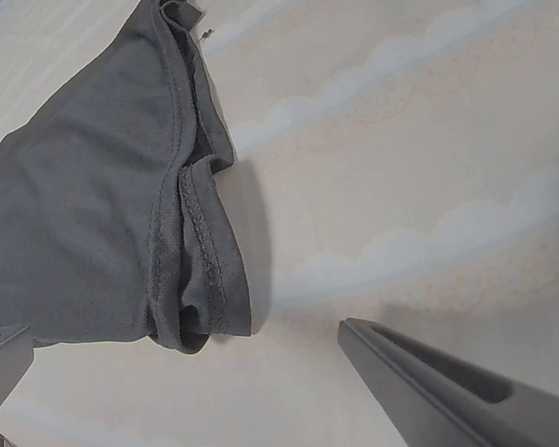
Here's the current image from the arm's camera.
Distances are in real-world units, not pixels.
spatial distance the spot at column 266, row 59 to the spot at column 206, row 379	16 centimetres
camera range to the spot at column 283, row 107	16 centimetres
lens-to-spot at column 206, row 379 distance	15 centimetres
